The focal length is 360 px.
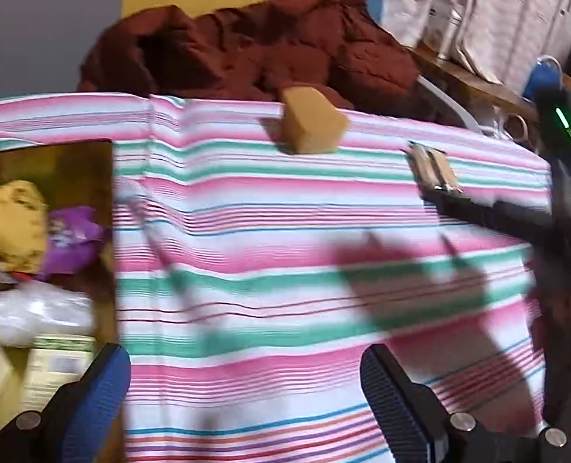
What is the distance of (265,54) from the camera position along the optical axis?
0.865 metres

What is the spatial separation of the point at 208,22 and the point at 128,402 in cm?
86.4

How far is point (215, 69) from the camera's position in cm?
54.3

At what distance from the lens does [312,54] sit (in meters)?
0.865

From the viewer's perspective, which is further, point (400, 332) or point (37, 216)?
point (400, 332)

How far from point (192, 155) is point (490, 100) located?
106.9cm

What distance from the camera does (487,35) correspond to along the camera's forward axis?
1.198m

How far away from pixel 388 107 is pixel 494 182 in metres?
0.473

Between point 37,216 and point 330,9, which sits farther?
point 330,9

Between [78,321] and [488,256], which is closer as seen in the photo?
[78,321]

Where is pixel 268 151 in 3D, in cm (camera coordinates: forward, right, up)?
(37.3, -1.7, 8.4)

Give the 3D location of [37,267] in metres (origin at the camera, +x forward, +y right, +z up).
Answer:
(0.160, -0.134, -0.018)

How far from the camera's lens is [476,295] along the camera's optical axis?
29.0 centimetres

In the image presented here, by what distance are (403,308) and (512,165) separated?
1.656ft

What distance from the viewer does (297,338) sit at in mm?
217

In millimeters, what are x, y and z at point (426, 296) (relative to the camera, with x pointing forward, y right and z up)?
(273, 115, -51)

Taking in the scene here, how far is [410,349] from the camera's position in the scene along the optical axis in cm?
23.0

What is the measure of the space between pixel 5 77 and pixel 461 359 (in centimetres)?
111.6

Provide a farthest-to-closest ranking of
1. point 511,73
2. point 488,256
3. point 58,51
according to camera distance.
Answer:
point 511,73, point 58,51, point 488,256

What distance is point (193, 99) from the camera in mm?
446

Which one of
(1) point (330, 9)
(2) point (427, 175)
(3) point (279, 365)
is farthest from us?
(1) point (330, 9)

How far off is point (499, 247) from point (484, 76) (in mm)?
1177

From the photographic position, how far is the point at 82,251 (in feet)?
0.632
